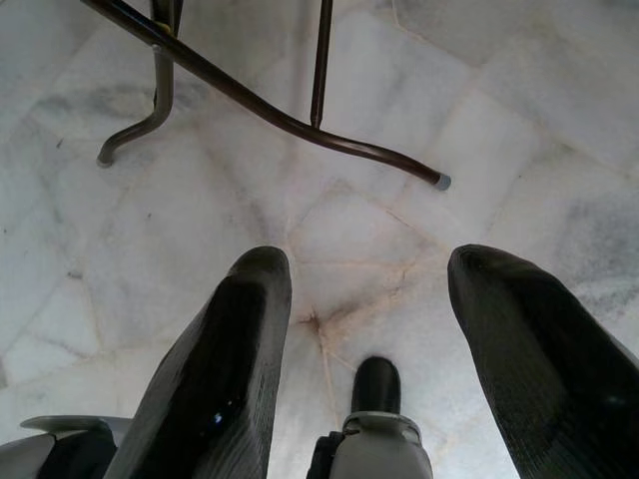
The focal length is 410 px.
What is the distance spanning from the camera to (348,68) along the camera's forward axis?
75.2 cm

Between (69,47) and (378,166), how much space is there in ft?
2.46

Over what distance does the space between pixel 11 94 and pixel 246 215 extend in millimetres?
645

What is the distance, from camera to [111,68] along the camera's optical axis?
0.86 meters

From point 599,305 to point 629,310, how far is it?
4.0 cm

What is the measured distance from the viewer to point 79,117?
85.1 cm

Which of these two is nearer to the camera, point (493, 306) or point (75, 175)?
point (493, 306)

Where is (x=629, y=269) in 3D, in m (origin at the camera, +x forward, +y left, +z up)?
(0.603, -0.471, -0.051)

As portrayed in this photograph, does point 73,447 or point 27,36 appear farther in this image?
point 27,36

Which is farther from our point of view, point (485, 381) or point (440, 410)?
point (440, 410)

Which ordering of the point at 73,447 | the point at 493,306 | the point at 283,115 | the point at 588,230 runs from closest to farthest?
the point at 493,306 < the point at 73,447 < the point at 283,115 < the point at 588,230

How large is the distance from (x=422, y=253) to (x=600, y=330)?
60.7cm

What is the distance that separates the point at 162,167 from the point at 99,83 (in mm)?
267

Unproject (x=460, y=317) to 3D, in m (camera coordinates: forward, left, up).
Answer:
(0.099, -0.035, -0.020)

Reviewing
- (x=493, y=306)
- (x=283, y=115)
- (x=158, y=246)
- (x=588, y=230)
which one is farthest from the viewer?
(x=158, y=246)

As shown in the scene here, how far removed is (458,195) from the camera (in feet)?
2.19

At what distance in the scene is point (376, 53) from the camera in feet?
2.46

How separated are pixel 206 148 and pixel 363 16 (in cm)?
39.8

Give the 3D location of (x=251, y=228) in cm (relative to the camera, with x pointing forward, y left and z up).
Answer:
(71.9, 12.1, 1.4)

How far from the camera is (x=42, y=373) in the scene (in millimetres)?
738

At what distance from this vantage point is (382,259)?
2.178 feet

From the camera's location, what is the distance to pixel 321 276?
0.68 metres

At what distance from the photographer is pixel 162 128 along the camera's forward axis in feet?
2.64
